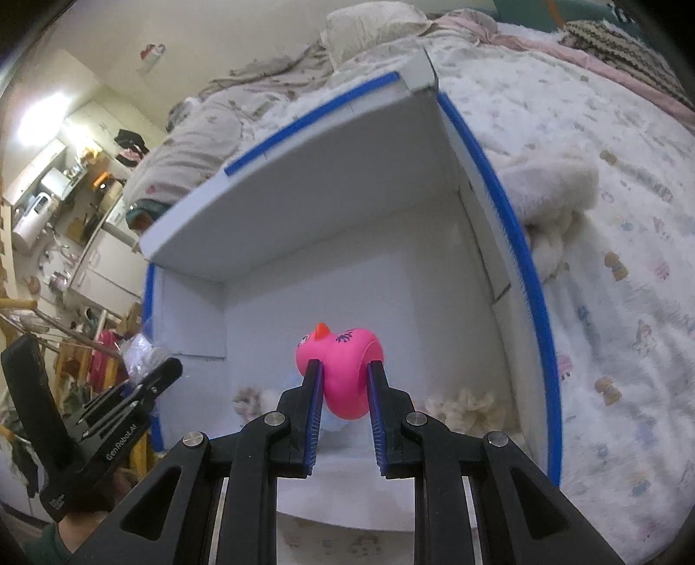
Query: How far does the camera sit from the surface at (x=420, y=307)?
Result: 22.4 cm
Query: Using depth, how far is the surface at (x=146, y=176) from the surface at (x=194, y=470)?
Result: 68.7 cm
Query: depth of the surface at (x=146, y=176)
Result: 45.5 cm
